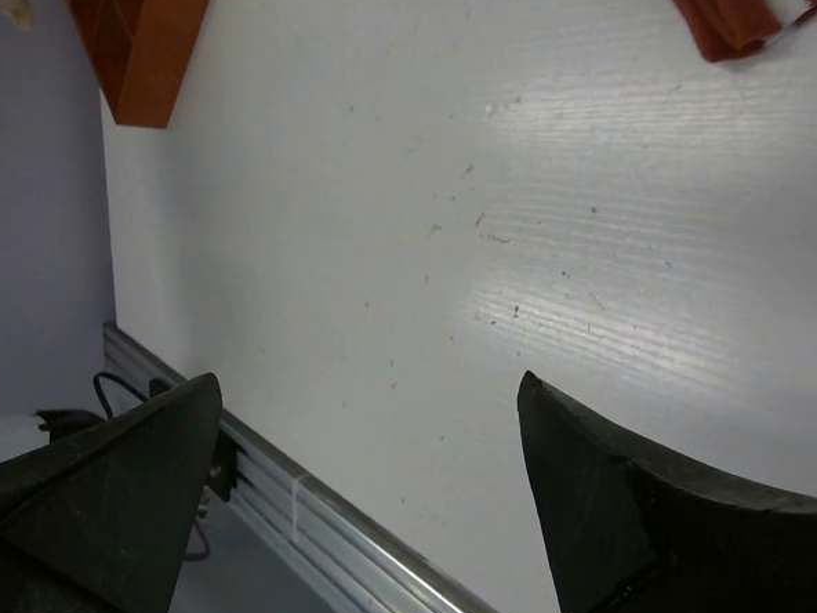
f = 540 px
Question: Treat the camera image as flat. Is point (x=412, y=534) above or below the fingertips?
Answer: below

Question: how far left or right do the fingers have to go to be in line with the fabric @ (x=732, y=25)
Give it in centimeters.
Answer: 12 centimeters right

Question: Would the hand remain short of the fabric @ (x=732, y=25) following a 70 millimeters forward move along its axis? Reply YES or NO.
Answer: YES

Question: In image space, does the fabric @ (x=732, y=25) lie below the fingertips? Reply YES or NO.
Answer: NO

